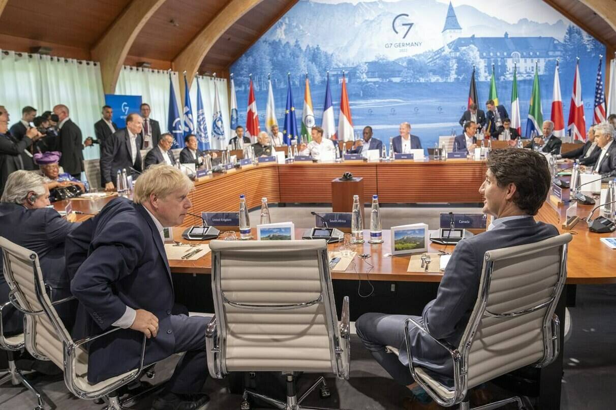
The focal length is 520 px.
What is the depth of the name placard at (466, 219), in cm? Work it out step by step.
Edge pixels: (439, 220), (486, 220)
Actual size ~ 26.1 cm
Size in the image = 486 - 439 = 47 px
Depth = focal length * actual size / size in the image = 520 * 26.1 / 47 = 288.8 cm
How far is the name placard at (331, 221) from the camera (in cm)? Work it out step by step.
Edge pixels: (311, 213), (351, 215)
Actual size ~ 24.6 cm
Size in the image = sqrt((351 - 311)**2 + (215 - 213)**2) = 40 px
Depth = focal length * actual size / size in the image = 520 * 24.6 / 40 = 319.8 cm
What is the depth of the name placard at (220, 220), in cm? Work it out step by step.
Edge pixels: (202, 218), (239, 218)
Actual size ~ 23.6 cm
Size in the image = 239 - 202 = 37 px
Depth = focal length * actual size / size in the image = 520 * 23.6 / 37 = 331.7 cm
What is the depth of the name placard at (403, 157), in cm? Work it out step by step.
Edge pixels: (393, 156), (413, 156)
Actual size ~ 27.4 cm
Size in the image = 413 - 393 = 20 px
Depth = focal length * actual size / size in the image = 520 * 27.4 / 20 = 712.4 cm
